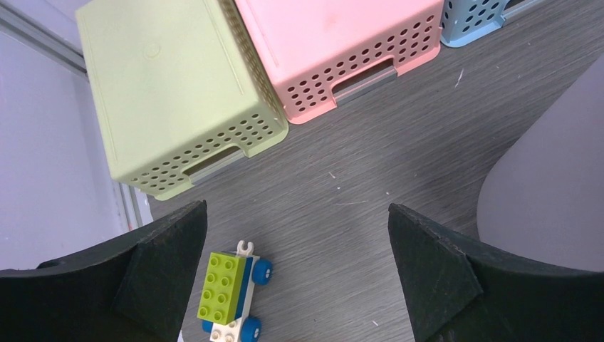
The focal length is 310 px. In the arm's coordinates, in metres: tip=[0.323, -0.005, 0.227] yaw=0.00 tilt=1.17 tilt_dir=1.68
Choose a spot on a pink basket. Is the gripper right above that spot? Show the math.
Pink basket: at (321, 39)
Where the gripper would land: (346, 239)
Offset right in the picture: about -0.006 m
Offset up in the picture: about 0.196 m
Picture right, in the arm's axes = (cos(yaw), sin(yaw)) = (cos(0.00), sin(0.00)) = (1.000, 0.000)
Picture up, in the arm's axes = (-sin(yaw), cos(yaw)) = (0.000, 1.000)
Move = offset right * picture right + offset up * picture up = -0.006 * (1.000, 0.000) + 0.196 * (0.000, 1.000) = (-0.006, 0.196) m
Target = tip + move = (0.323, -0.005) + (-0.006, 0.196) = (0.317, 0.191) m
Distance to move = sqrt((-0.006)^2 + 0.196^2) = 0.196 m
Lined up (within 0.02 m)? 0.196 >= 0.02, so no
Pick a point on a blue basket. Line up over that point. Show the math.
Blue basket: at (472, 17)
Where the gripper would land: (346, 239)
Offset right in the picture: about 0.154 m
Offset up in the picture: about 0.234 m
Picture right, in the arm's axes = (cos(yaw), sin(yaw)) = (cos(0.00), sin(0.00)) = (1.000, 0.000)
Picture up, in the arm's axes = (-sin(yaw), cos(yaw)) = (0.000, 1.000)
Move = offset right * picture right + offset up * picture up = 0.154 * (1.000, 0.000) + 0.234 * (0.000, 1.000) = (0.154, 0.234) m
Target = tip + move = (0.323, -0.005) + (0.154, 0.234) = (0.477, 0.229) m
Distance to move = sqrt(0.154^2 + 0.234^2) = 0.280 m
Lined up before the move (within 0.02 m)? 0.280 >= 0.02, so no
